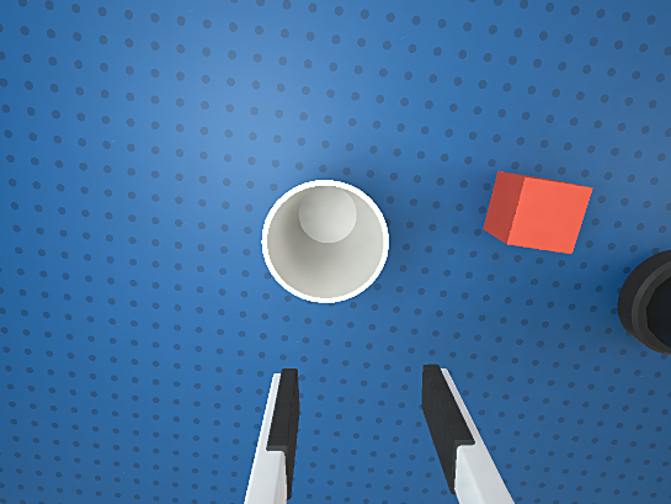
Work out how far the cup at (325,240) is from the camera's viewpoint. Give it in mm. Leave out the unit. 334
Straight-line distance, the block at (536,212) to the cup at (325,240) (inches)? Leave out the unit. 6.2
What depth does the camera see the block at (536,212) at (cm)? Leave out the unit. 28.3
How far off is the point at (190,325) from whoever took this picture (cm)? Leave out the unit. 36.0
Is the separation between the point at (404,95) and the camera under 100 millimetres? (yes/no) No.
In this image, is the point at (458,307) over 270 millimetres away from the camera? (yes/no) Yes.
